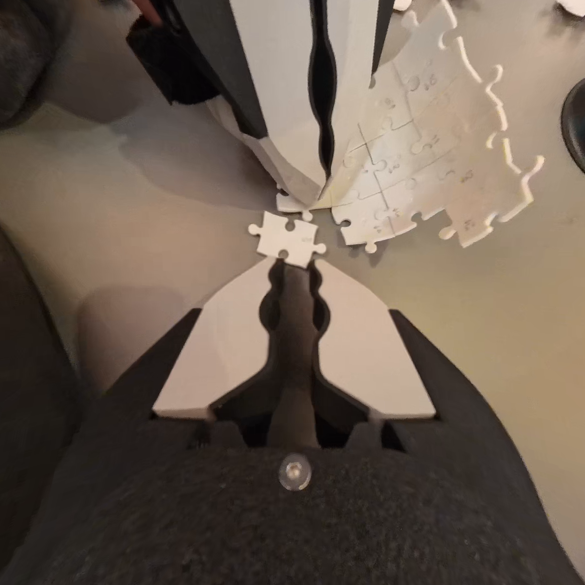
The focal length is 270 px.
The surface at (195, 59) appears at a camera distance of 2.9 inches.
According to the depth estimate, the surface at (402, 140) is 5.1 inches from the camera.
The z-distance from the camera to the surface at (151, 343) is 5.4 inches.
